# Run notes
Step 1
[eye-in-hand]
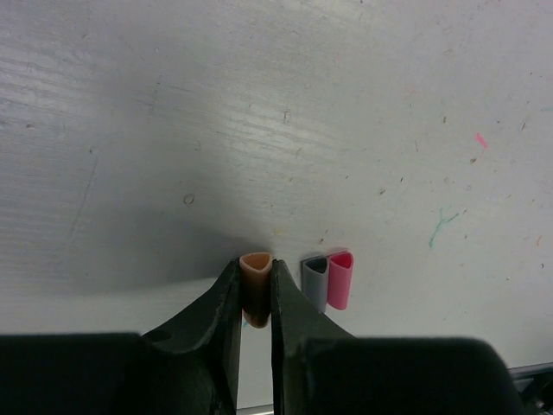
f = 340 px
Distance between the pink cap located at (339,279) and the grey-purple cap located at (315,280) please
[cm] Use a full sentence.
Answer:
From the pink cap located at (339,279) to the grey-purple cap located at (315,280) it is 1.3 centimetres.
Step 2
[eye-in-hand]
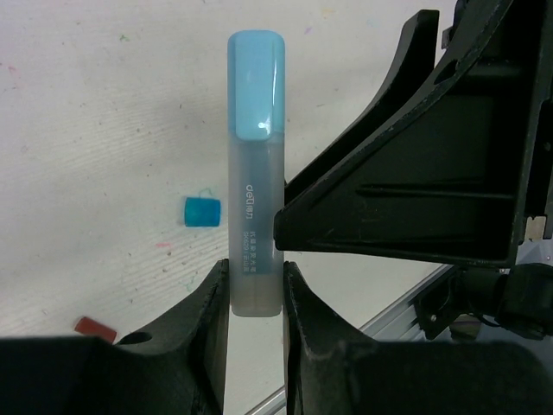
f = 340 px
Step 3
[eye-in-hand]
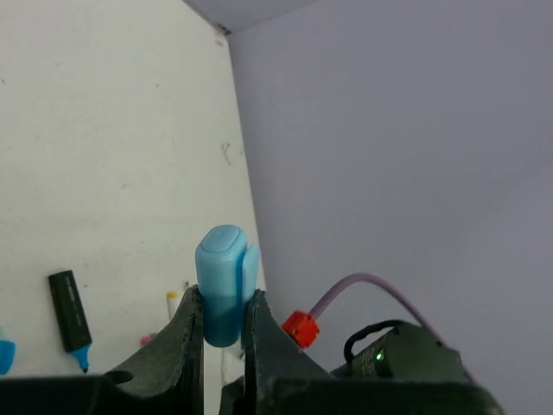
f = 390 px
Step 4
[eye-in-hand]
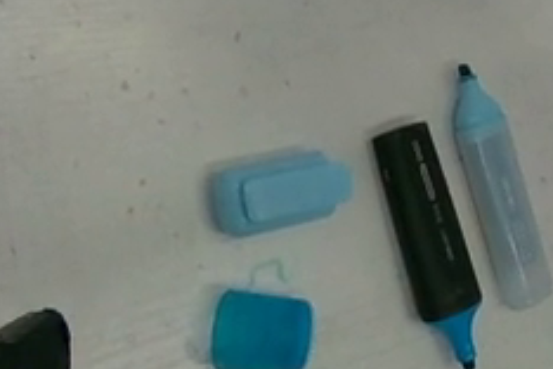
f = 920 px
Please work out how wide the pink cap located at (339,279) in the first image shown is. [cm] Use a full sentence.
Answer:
Side to side, the width of the pink cap located at (339,279) in the first image shown is about 1.1 centimetres.
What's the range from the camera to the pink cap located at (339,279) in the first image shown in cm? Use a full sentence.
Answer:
The scene depth at the pink cap located at (339,279) in the first image shown is 16.3 centimetres.
